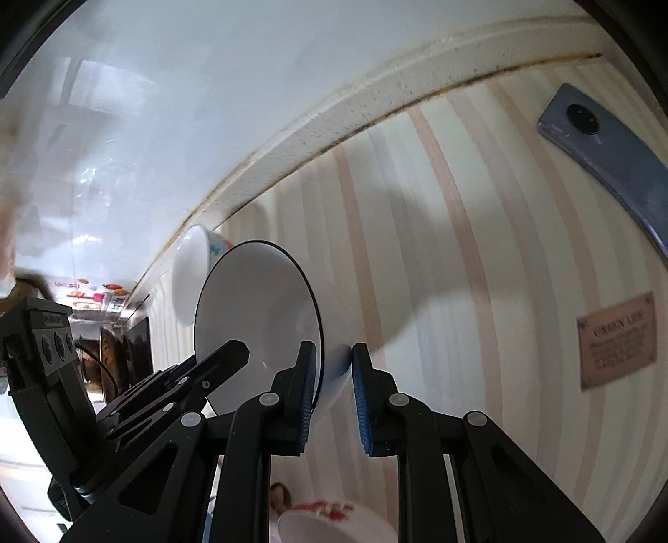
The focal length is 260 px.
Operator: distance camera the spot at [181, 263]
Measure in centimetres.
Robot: It's roughly 28.3 centimetres from the lens.
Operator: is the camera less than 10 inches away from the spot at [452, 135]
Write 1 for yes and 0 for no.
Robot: 1
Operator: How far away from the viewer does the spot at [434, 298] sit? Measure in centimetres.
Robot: About 15.9 centimetres from the camera.
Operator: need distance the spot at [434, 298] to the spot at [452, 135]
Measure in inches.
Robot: They're about 4.9 inches apart.
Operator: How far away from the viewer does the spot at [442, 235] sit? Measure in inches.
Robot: Maybe 6.2 inches.
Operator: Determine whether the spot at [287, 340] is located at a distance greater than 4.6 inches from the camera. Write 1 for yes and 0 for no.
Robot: 1
